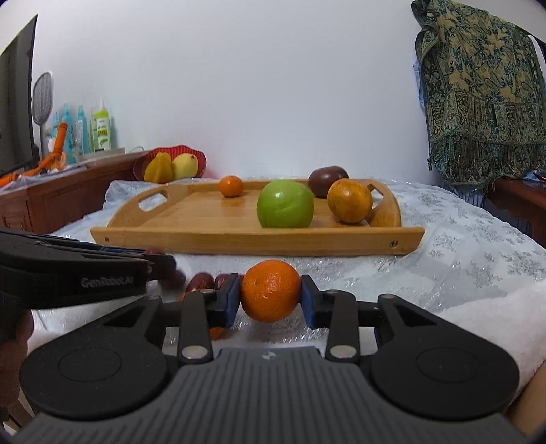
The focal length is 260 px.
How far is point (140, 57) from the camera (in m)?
0.73
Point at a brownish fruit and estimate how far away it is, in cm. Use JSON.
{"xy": [201, 279], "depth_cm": 19.0}
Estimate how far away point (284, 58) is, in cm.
68.2
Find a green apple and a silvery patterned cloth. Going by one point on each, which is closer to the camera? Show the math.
Green apple: pixel (285, 202), depth ≈ 23.9 cm
Silvery patterned cloth: pixel (469, 255), depth ≈ 20.7 cm
Comparison: 20.7 < 23.9
Answer: silvery patterned cloth
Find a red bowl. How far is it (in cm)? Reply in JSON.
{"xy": [137, 167], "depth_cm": 66.5}
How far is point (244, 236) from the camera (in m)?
0.24
